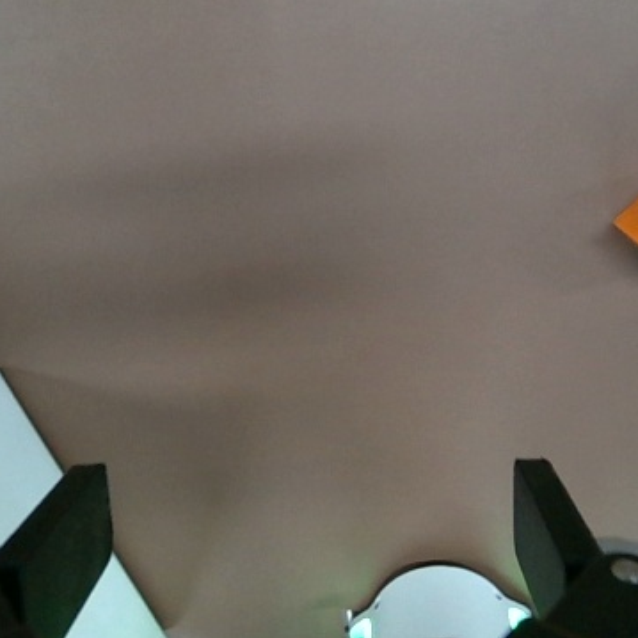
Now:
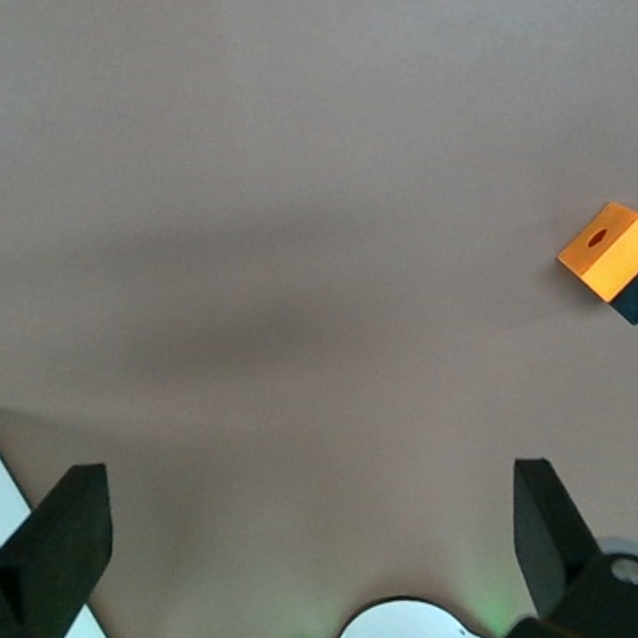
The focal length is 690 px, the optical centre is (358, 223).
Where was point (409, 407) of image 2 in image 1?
[451, 375]
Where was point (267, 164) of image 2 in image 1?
[306, 119]
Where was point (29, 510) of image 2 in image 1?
[60, 471]
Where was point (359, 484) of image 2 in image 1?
[397, 451]
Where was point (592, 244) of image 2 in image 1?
out of view
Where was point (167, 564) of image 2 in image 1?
[200, 525]
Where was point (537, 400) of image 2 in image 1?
[585, 370]
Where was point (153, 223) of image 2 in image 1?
[185, 181]
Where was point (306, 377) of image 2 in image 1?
[344, 343]
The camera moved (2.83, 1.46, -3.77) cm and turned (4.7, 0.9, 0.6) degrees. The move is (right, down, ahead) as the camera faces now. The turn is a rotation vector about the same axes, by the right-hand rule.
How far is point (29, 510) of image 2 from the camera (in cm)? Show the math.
In image 1: (60, 471)
Lens distortion: small
Corrected for the turn = (60, 471) rotated by (-4.7, -0.9, -0.6) degrees = (40, 542)
Parallax in y = 542 − 510 = 32 px
Pixels from centre = 542 − 223 = 319 px
Depth = (focal length × move down − pixels from centre × move ahead) ÷ parallax = (690 × 1.46 − 319 × (-3.77)) ÷ 32 = (1007.4 − (-1202.63)) ÷ 32 = 2210.03 ÷ 32 = 69.1 cm
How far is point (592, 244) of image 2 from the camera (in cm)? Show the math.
In image 1: out of view, so can't triangulate
Depth by eye ≈ 59.6 cm
